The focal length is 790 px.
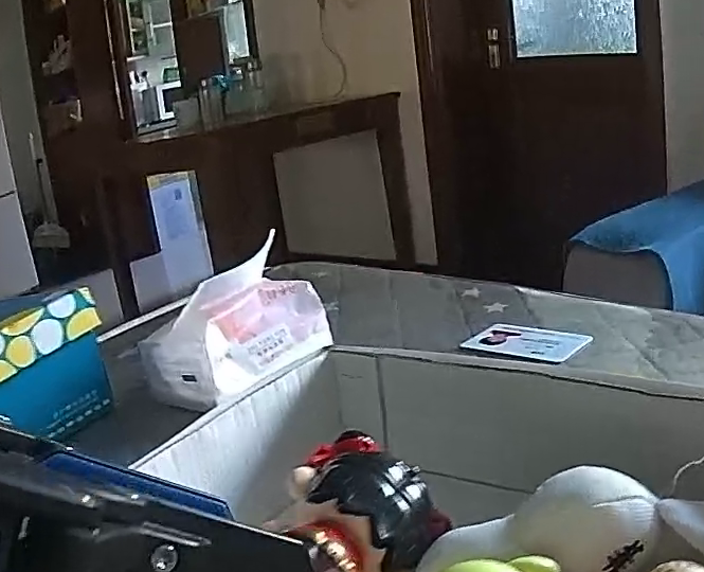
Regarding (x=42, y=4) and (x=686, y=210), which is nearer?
(x=686, y=210)

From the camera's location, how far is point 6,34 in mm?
4469

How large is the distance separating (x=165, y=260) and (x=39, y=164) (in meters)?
1.386

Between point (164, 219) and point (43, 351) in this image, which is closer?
point (43, 351)

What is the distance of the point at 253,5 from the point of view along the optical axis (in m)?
3.068

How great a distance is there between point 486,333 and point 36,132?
4708mm

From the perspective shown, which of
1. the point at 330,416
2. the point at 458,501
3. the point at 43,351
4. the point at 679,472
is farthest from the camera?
the point at 43,351

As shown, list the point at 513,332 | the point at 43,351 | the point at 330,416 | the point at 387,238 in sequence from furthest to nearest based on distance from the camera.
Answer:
the point at 387,238
the point at 513,332
the point at 43,351
the point at 330,416

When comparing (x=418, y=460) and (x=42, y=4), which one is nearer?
(x=418, y=460)

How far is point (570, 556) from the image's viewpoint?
0.273 metres

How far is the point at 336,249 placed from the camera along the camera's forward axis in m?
3.084

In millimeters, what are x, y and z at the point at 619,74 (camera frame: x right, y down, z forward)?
(773, -675, 2255)

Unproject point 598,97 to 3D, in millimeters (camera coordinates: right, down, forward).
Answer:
(730, -609, 2327)

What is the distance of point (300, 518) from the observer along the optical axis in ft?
0.988

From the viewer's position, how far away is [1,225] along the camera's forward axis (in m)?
4.176

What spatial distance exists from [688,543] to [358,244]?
273.0 cm

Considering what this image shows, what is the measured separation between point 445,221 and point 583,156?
0.527 m

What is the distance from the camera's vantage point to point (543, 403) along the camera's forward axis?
362 mm

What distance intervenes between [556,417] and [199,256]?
3.696 meters

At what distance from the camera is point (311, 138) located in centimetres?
251.8

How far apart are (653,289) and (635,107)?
1172mm

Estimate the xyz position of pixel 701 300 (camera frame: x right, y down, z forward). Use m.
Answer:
(0.627, 0.007, 1.337)

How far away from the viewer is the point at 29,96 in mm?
4617
